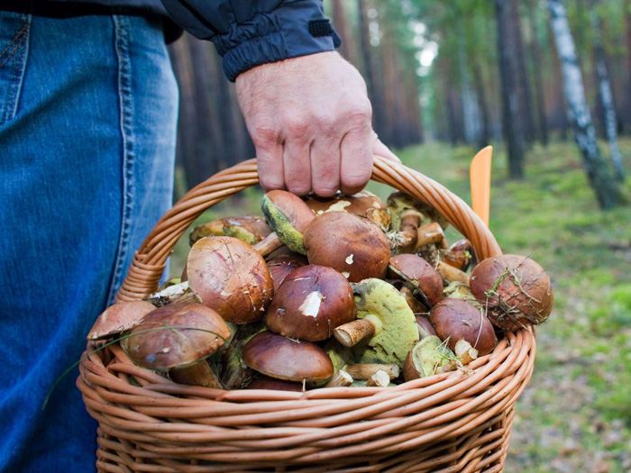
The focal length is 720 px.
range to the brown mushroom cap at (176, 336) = 47 centimeters
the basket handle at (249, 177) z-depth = 64 centimeters
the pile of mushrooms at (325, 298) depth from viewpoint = 54 centimeters
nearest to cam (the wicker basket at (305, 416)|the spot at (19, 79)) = The wicker basket at (305, 416)
